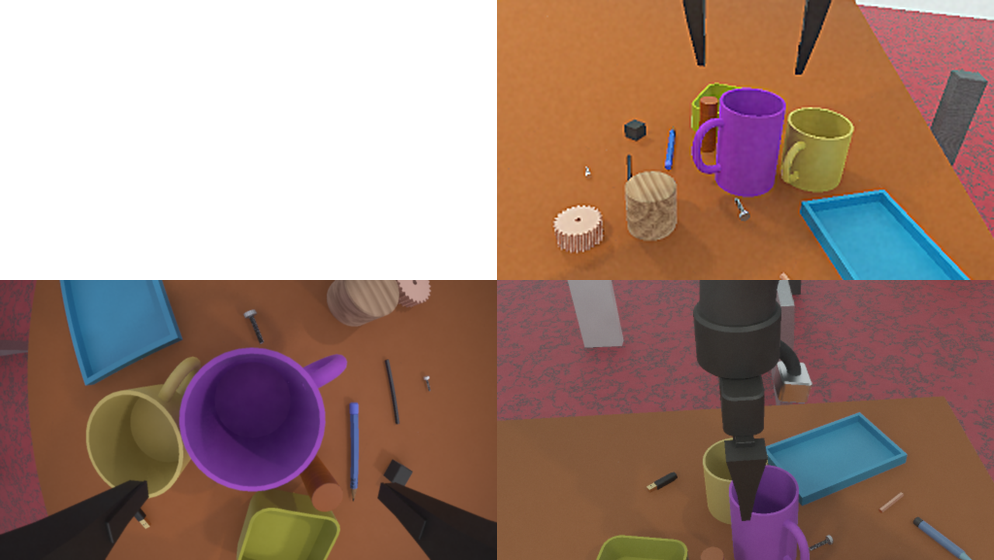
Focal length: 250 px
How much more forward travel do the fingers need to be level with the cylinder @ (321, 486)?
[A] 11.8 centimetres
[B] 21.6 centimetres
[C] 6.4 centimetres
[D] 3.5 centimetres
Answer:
[C] 6.4 centimetres
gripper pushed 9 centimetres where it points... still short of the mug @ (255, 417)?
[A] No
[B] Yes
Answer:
[B] Yes
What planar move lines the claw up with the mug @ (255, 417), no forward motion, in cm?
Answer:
0.1 centimetres left, 1.3 centimetres up
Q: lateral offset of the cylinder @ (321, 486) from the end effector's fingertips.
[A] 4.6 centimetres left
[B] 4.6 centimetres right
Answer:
[B] 4.6 centimetres right
